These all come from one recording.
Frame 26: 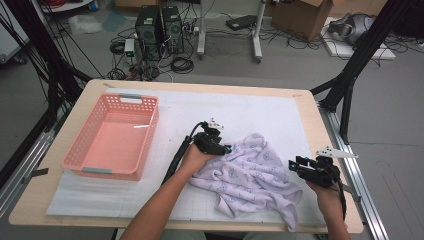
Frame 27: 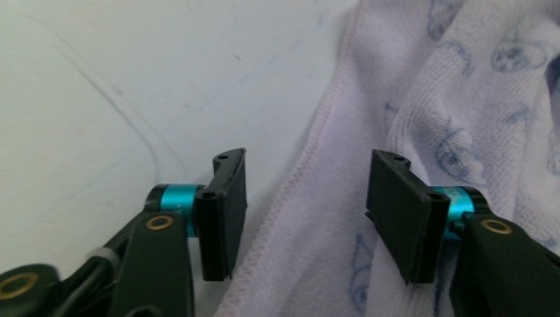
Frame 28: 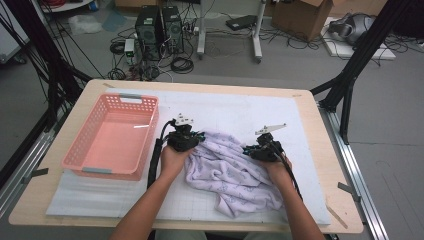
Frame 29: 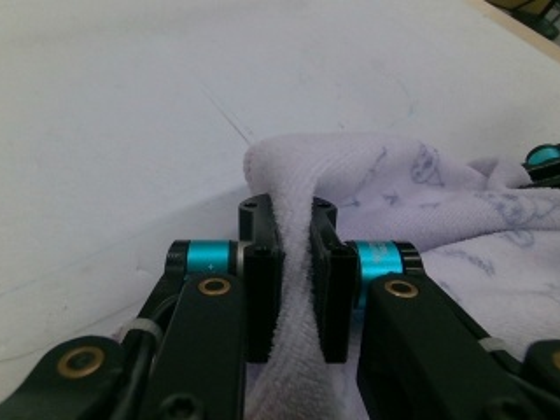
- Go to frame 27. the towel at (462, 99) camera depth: 10 centimeters
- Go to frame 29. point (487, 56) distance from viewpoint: 34 centimeters
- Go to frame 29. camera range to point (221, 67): 23 centimeters
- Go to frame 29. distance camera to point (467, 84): 30 centimeters
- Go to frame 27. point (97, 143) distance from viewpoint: 11 centimeters
